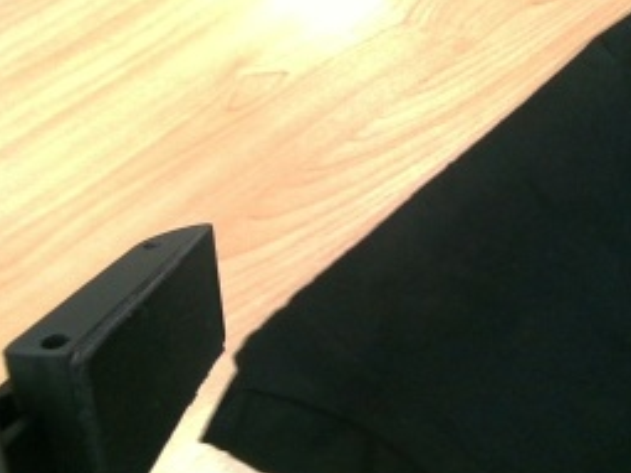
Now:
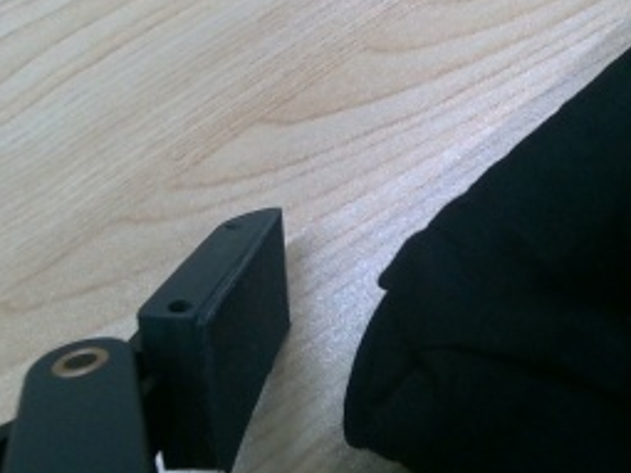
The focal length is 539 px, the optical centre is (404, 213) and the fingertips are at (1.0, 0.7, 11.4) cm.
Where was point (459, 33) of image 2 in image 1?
[304, 204]
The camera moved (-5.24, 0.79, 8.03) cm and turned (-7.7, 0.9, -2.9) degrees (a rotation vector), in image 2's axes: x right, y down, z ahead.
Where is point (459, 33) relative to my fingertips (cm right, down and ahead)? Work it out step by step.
Match in image 1: (304, 204)
Lens distortion: small
Without the rotation = (304, 204) rotated by (7.7, -0.9, 2.9) degrees = (296, 125)
Shift in x = 296 - 459 = -163 px
Pixels from centre = 296 - 404 = -108 px
Depth = (focal length · move right - pixels from centre · move ahead) / shift = (539 · (-5.24) - (-108) · 8.03) / (-163) = (-2824.36 - (-867.24)) / (-163) = -1957.12 / (-163) = 12.0 cm
Right of the camera = (x - centre x) · depth / focal length = (459 - 404) · 12.0 / 539 = 1.2 cm
Down from the camera = (y - centre y) · depth / focal length = (33 - 213) · 12.0 / 539 = -4.0 cm
Offset = (right, down, depth) - fingertips = (1.2, -4.0, 12.0) - (1.0, 0.7, 11.4) = (0.2, -4.7, 0.6) cm
Between the fingers? no
